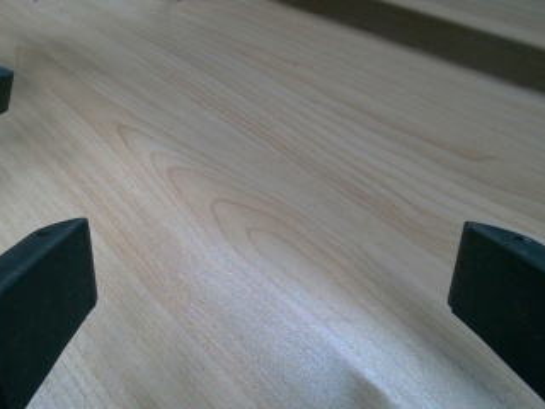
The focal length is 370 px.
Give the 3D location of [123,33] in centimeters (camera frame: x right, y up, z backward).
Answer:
(-11.4, 13.1, -27.3)

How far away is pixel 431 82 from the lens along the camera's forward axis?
276mm

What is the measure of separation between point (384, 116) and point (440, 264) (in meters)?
0.108

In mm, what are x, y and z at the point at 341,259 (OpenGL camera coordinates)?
(28, -23, -156)

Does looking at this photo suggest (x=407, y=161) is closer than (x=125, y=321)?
No

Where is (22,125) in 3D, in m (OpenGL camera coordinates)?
(-0.134, 0.043, -0.187)

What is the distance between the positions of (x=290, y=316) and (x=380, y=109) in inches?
6.19

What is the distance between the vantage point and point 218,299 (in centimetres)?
13.6

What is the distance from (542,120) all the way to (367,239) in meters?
0.179

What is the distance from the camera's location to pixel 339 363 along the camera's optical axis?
126 millimetres

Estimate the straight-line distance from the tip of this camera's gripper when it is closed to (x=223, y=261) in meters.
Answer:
0.042

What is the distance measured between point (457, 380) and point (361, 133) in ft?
0.444

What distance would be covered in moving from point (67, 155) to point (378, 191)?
0.155 meters

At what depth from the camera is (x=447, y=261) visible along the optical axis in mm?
166

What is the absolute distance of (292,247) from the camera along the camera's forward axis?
0.156 meters

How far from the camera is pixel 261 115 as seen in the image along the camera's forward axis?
0.719ft

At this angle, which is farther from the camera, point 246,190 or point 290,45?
point 290,45

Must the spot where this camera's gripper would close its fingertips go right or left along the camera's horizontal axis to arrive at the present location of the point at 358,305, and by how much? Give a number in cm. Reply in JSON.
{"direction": "right", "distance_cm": 3.4}

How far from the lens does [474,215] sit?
0.618ft

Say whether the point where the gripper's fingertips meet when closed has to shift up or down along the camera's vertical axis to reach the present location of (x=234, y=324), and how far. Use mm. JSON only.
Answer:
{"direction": "down", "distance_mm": 36}

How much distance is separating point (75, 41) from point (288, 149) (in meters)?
0.183

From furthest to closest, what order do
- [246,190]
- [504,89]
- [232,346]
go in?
[504,89] → [246,190] → [232,346]

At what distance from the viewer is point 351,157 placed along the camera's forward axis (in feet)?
0.665

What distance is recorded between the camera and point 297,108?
0.229 meters

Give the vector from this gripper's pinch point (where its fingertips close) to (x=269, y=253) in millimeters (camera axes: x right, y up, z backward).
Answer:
(1, -13, -40)

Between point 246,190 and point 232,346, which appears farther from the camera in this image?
point 246,190

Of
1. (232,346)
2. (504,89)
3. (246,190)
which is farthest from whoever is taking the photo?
(504,89)
